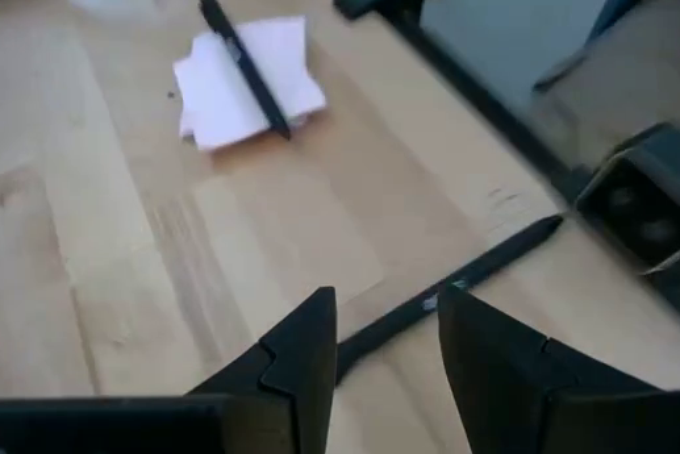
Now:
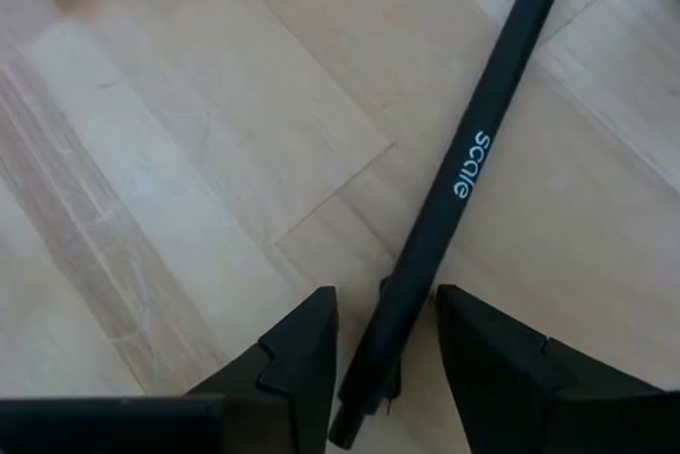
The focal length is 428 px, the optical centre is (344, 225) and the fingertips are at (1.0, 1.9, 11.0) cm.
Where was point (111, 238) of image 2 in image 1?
[215, 302]
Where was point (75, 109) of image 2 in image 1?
[213, 227]
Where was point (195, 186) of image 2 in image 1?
[270, 281]
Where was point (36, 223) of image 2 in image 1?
[174, 286]
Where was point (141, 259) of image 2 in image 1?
[230, 318]
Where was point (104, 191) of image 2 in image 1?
[218, 275]
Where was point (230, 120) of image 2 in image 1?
[296, 248]
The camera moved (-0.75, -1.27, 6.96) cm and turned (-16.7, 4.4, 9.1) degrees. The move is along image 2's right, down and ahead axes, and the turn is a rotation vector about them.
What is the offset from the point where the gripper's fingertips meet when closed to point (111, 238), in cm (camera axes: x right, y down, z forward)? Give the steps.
Match in image 1: (215, 302)
Lens distortion: small
Without the rotation = (215, 302) rotated by (16.7, -4.4, -9.1) degrees = (185, 199)
Shift in x = 185 − 111 = 74 px
Pixels from centre = 185 − 344 = -159 px
Depth = (focal length × move right − pixels from centre × move ahead) / shift = (428 × (-0.75) − (-159) × 6.96) / 74 = (-321 − (-1106.64)) / 74 = 785.64 / 74 = 10.6 cm
Right of the camera = (x − centre x) × depth / focal length = (111 − 344) × 10.6 / 428 = -5.8 cm
Down from the camera = (y − centre y) × depth / focal length = (238 − 225) × 10.6 / 428 = 0.3 cm
From the fingertips = (right, down, depth) − fingertips = (-5.8, 0.3, 10.6) − (1.0, 1.9, 11.0) = (-6.8, -1.6, -0.4) cm
Is that point where the fingertips would close? no
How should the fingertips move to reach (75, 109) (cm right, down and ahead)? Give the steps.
Match in image 1: (213, 227)
Lens distortion: small
Without the rotation = (213, 227) rotated by (16.7, -4.4, -9.1) degrees = (162, 123)
Shift in x = 162 − 75 = 87 px
Pixels from centre = 162 − 344 = -182 px
Depth = (focal length × move right − pixels from centre × move ahead) / shift = (428 × (-0.75) − (-182) × 6.96) / 87 = (-321 − (-1266.72)) / 87 = 945.72 / 87 = 10.9 cm
Right of the camera = (x − centre x) × depth / focal length = (75 − 344) × 10.9 / 428 = -6.9 cm
Down from the camera = (y − centre y) × depth / focal length = (109 − 225) × 10.9 / 428 = -3.0 cm
From the fingertips = (right, down, depth) − fingertips = (-6.9, -3.0, 10.9) − (1.0, 1.9, 11.0) = (-7.9, -4.9, -0.1) cm
Is that point where the fingertips would close? no
